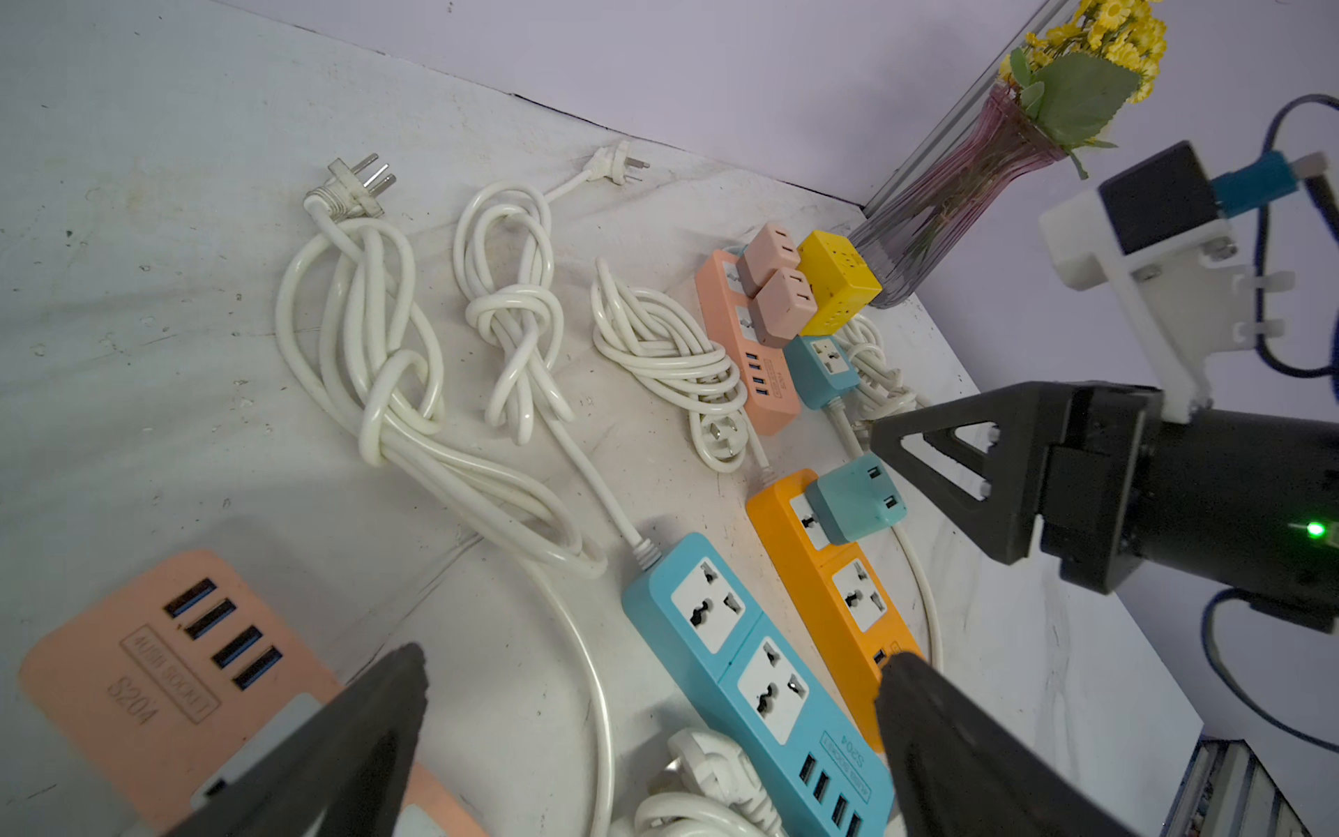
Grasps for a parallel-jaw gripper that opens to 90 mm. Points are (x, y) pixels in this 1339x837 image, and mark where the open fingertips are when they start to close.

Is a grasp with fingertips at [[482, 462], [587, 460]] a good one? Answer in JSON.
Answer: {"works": false, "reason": "off_balance"}

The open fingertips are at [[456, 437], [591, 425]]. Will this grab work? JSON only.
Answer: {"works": true}

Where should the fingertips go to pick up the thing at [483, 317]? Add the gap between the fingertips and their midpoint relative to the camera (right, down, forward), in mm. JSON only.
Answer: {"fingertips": [[476, 362], [574, 370]], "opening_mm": 57, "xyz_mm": [-77, -25, 274]}

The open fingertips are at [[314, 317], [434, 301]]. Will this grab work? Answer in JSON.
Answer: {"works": true}

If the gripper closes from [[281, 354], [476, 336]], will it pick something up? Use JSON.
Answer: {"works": true}

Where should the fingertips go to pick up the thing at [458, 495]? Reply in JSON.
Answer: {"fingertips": [[288, 395], [478, 348]]}

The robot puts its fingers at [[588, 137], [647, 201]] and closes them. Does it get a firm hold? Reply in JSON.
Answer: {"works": true}

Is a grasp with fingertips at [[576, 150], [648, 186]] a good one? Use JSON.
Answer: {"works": true}

